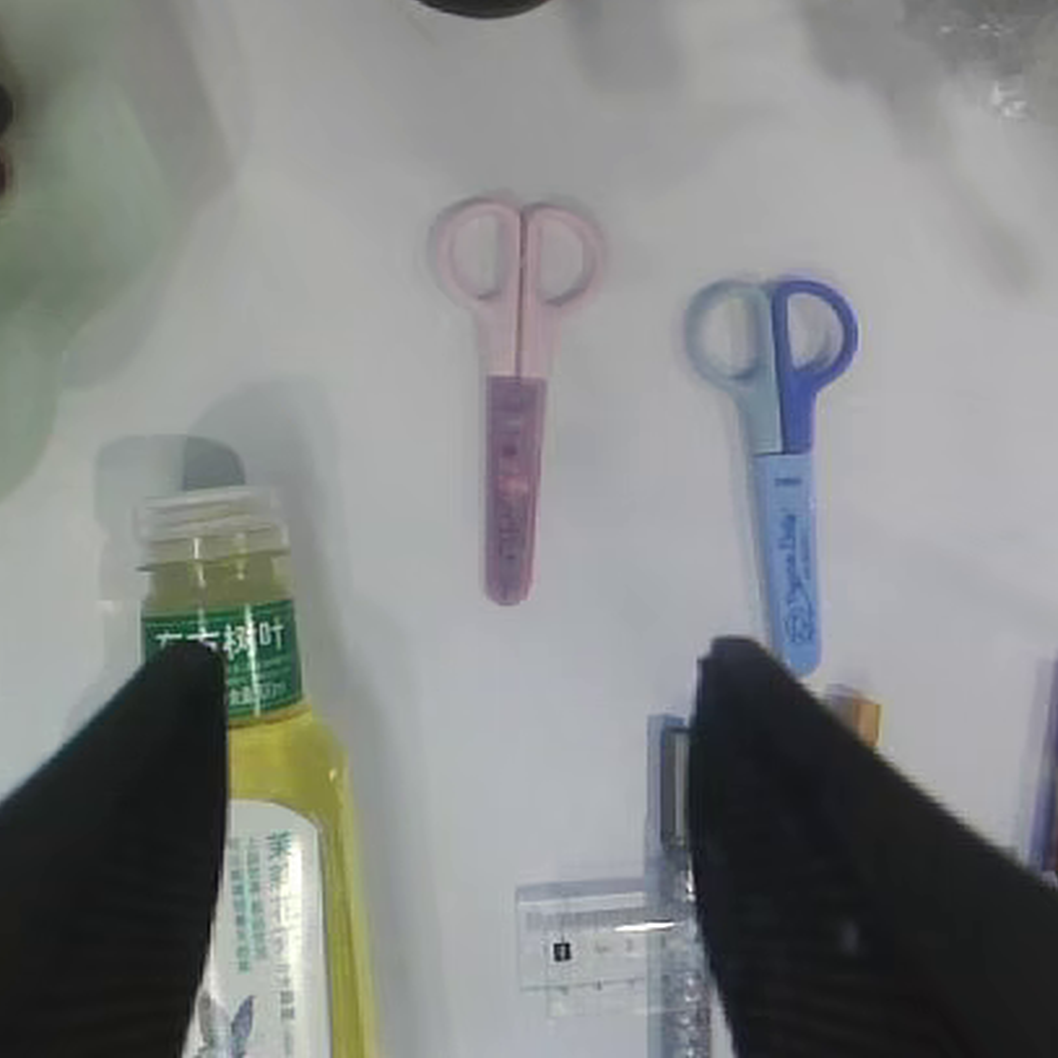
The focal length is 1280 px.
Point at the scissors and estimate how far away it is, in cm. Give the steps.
Location: (775, 388)
Endpoints: (772, 284), (772, 632)
Size in the image = 632 - 284 = 348 px
True size ~ 10.9 cm
Depth = focal length * true size / size in the image = 1280 * 10.9 / 348 = 40.1 cm
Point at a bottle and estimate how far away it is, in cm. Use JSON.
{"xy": [289, 986], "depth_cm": 31.0}
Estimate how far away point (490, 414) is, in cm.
38.8
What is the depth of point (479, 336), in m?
0.39
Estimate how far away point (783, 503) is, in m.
0.40
